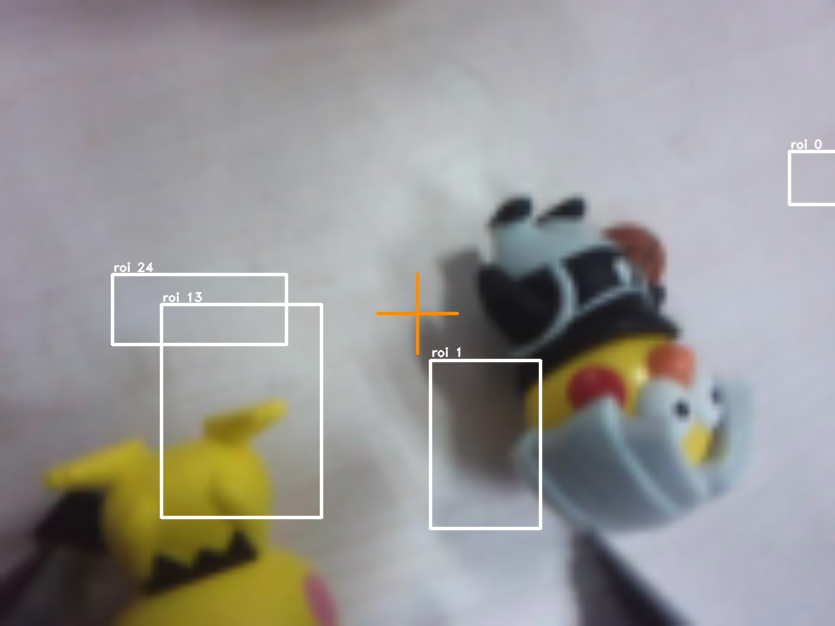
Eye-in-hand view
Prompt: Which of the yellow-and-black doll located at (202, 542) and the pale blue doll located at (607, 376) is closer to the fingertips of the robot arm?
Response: yellow-and-black doll

